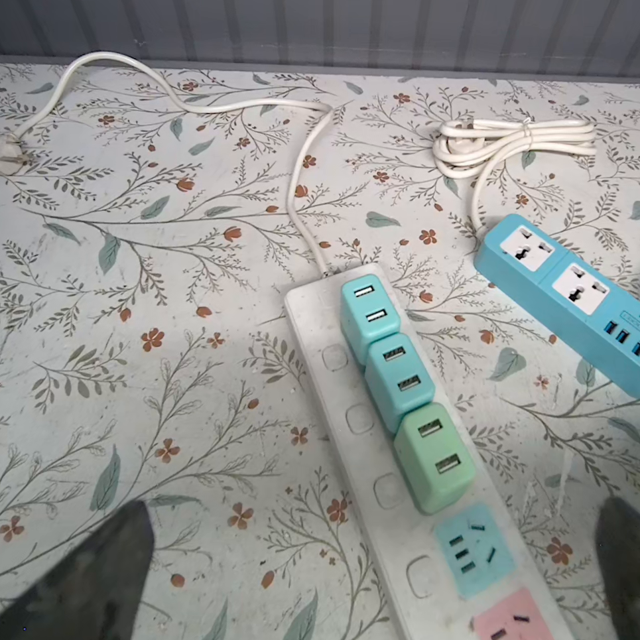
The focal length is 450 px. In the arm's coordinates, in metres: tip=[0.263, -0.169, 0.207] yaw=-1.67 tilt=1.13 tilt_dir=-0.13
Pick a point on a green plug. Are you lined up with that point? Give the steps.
Green plug: pixel (436, 461)
Where the gripper would land if it went straight down: (344, 600)
Offset right in the image ≈ 0.041 m
Offset up in the image ≈ 0.048 m
Image right, in the arm's axes = (cos(yaw), sin(yaw)) = (cos(-1.67), sin(-1.67)) = (-0.099, -0.995)
Image up, in the arm's axes = (-sin(yaw), cos(yaw)) = (0.995, -0.099)
Move = offset right × image right + offset up × image up = 0.041 × (-0.099, -0.995) + 0.048 × (0.995, -0.099) = (0.044, -0.046) m
Target = tip + move = (0.263, -0.169) + (0.044, -0.046) = (0.307, -0.215) m
Length of the move = √(0.044² + (-0.046)²) = 0.064 m
Lined up (within 0.02 m)? 0.064 ≥ 0.02, so no
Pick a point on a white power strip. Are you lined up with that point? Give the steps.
White power strip: pixel (432, 611)
Where the gripper would land if it went straight down: (344, 600)
Offset right in the image ≈ 0.043 m
Offset up in the image ≈ -0.006 m
Image right, in the arm's axes = (cos(yaw), sin(yaw)) = (cos(-1.67), sin(-1.67)) = (-0.099, -0.995)
Image up, in the arm's axes = (-sin(yaw), cos(yaw)) = (0.995, -0.099)
Move = offset right × image right + offset up × image up = 0.043 × (-0.099, -0.995) + (-0.006) × (0.995, -0.099) = (-0.010, -0.042) m
Target = tip + move = (0.263, -0.169) + (-0.010, -0.042) = (0.253, -0.211) m
Length of the move = √((-0.010)² + (-0.042)²) = 0.043 m
Lined up (within 0.02 m)? 0.043 ≥ 0.02, so no
